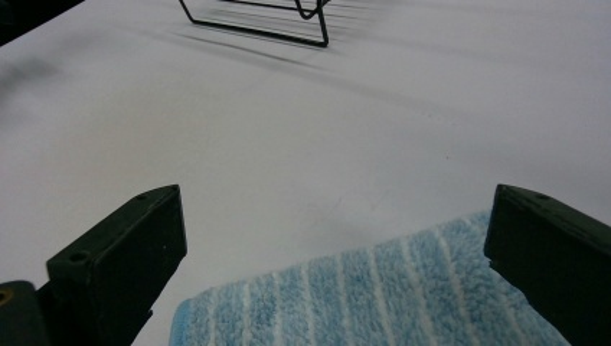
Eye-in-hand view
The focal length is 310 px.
The estimated distance from the surface at x=350, y=140 to the surface at x=444, y=111 is 61 mm.
Measured point to point, the surface at x=568, y=228 and the surface at x=192, y=110 are 254 mm apart.
The distance from the camera to the surface at x=350, y=140 is 199 mm.
Of the pair the surface at x=568, y=228 and the surface at x=192, y=110, the one farther out is the surface at x=192, y=110.
